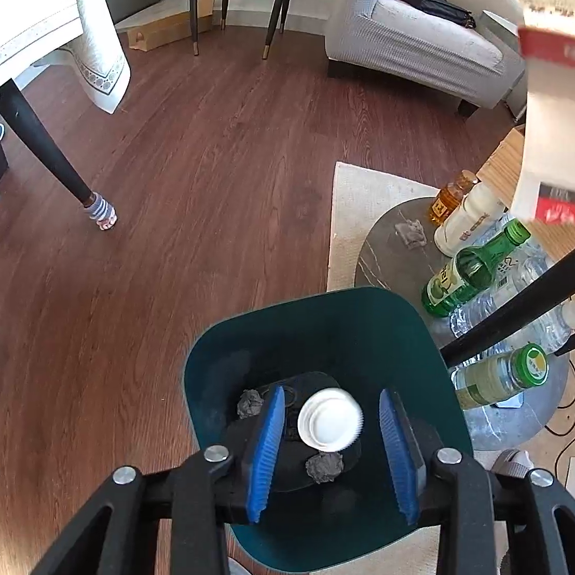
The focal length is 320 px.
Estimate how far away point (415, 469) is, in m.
0.073
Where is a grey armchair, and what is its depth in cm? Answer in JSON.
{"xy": [391, 45], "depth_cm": 74.9}
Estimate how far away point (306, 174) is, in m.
0.714
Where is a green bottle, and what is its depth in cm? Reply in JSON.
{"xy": [471, 268], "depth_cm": 38.6}
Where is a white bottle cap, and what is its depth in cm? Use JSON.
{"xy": [330, 420], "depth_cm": 12.0}
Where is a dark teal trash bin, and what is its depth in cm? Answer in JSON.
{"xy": [365, 338], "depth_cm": 38.4}
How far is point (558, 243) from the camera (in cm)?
27.6
